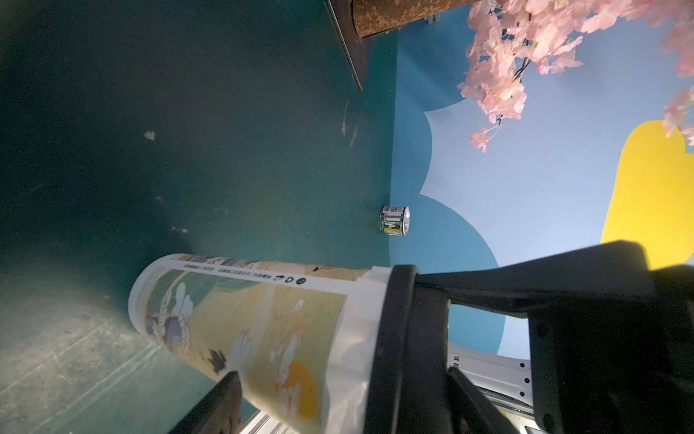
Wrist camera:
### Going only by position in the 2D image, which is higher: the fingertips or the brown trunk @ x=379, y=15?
The brown trunk @ x=379, y=15 is higher in the 2D image.

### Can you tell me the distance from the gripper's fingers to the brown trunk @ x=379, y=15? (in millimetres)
Around 430 millimetres, I'd say.

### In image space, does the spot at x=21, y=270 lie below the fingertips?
No.

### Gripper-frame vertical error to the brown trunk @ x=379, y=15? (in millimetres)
You'd move 185 millimetres up.

